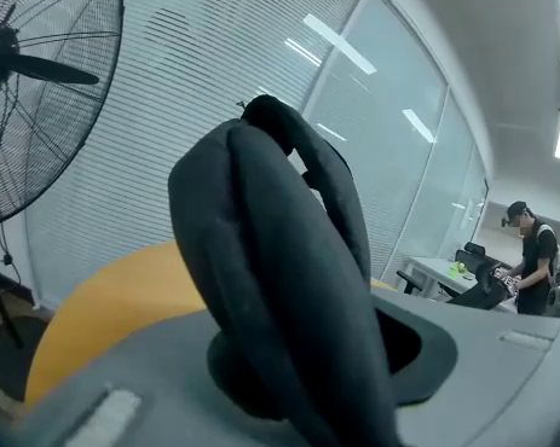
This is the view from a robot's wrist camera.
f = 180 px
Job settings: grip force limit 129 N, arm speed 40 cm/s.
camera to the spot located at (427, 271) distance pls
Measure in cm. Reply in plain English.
Depth: 123.2 cm.
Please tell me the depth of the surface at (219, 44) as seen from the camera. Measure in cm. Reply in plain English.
50.1 cm or so.
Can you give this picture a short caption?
Dark padded object close up in an office
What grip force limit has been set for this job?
The grip force limit is set to 129 N.
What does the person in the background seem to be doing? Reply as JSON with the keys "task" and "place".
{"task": "handling a dark item with both hands", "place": "beside a table in an indoor room"}
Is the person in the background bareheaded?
No, they are wearing a dark cap.
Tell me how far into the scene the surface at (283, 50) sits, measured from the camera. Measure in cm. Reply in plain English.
It's about 56.9 cm away.
